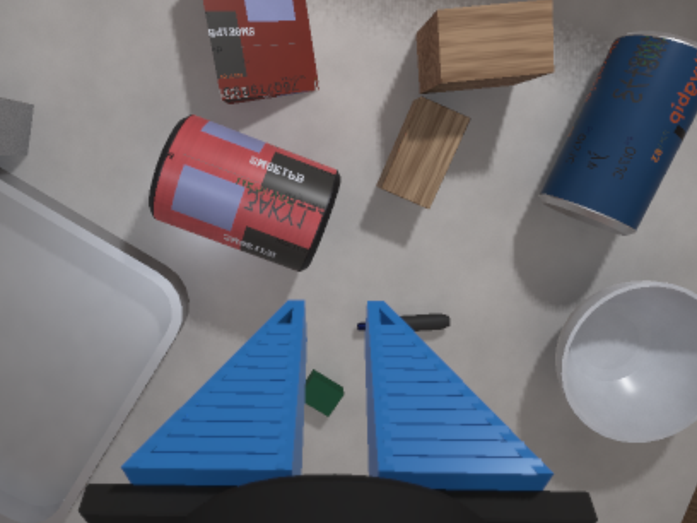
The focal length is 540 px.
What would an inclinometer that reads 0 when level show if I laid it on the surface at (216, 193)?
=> 3 deg
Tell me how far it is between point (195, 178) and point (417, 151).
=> 0.15 m
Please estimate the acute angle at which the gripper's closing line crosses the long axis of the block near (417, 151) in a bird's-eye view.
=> 67 deg
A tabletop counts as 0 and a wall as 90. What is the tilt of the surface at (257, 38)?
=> 29 deg
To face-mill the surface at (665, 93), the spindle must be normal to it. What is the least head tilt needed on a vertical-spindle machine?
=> 9 deg
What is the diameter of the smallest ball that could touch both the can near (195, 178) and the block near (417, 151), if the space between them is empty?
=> 0.03 m
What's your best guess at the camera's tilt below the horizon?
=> 78 deg
